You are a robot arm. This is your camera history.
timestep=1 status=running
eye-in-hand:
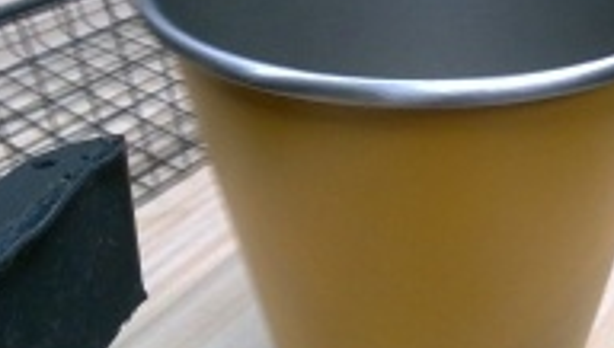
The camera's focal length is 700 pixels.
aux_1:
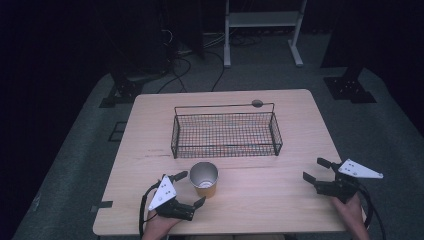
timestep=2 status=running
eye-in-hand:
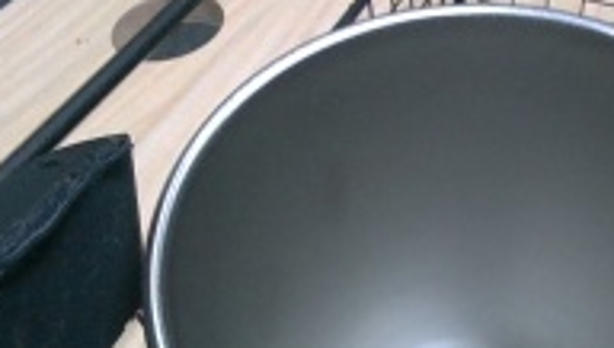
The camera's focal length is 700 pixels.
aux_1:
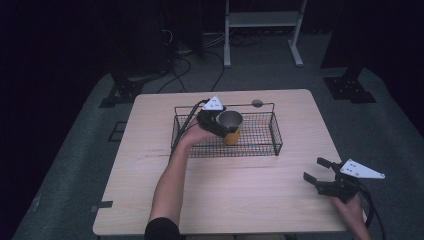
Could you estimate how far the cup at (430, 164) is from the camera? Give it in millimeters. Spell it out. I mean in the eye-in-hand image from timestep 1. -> seventy-eight millimetres
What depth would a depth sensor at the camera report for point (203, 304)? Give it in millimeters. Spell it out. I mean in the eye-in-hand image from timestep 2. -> ninety-four millimetres
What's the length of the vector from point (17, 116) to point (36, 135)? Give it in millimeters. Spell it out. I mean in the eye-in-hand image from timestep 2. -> two hundred fourteen millimetres
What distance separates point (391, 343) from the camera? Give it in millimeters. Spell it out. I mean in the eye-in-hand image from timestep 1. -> one hundred three millimetres
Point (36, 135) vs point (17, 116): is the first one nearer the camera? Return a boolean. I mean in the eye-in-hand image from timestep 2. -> true
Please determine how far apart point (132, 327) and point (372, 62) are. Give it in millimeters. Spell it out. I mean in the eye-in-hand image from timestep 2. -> one hundred fifty millimetres
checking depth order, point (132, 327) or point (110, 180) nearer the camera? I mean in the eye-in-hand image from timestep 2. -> point (110, 180)
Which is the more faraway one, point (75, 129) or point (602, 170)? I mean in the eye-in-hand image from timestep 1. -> point (75, 129)
